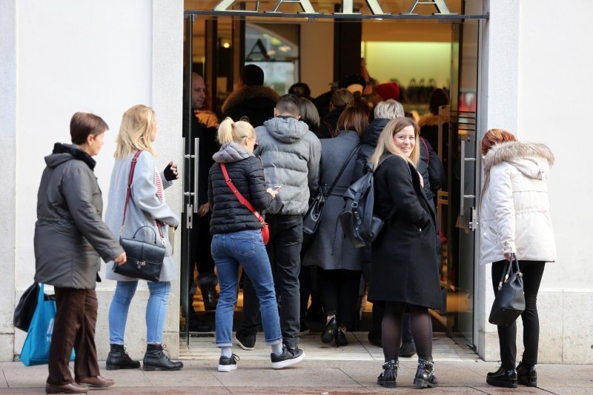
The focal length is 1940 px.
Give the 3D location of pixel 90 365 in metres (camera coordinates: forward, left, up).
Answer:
(12.42, 1.32, -1.08)

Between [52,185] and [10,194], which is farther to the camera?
[10,194]

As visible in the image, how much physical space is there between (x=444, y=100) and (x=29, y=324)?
322 inches

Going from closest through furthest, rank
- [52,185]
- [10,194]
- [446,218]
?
[52,185], [10,194], [446,218]

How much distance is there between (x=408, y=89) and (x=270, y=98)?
14.7 meters

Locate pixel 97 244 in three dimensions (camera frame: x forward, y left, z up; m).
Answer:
(11.59, 1.19, -0.28)

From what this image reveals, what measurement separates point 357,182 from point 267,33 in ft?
57.1

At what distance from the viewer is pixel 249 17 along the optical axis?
50.4 feet

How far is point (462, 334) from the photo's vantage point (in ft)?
54.1

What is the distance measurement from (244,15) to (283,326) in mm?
2459

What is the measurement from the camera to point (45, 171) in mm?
11945

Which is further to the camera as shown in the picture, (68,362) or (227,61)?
(227,61)

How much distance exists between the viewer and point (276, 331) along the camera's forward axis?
13.7 metres

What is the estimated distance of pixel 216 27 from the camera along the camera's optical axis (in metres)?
28.4

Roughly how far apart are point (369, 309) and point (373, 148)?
413 cm

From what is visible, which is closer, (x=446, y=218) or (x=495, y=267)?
(x=495, y=267)

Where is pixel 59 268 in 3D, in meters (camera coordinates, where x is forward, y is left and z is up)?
(11.64, 1.42, -0.43)

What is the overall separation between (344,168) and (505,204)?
3.04 m

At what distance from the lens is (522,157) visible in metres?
12.9

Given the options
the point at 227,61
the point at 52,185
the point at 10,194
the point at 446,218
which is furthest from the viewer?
the point at 227,61

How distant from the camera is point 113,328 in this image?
13.5 meters

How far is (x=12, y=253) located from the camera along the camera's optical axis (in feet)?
46.6

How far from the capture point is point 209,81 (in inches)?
1149
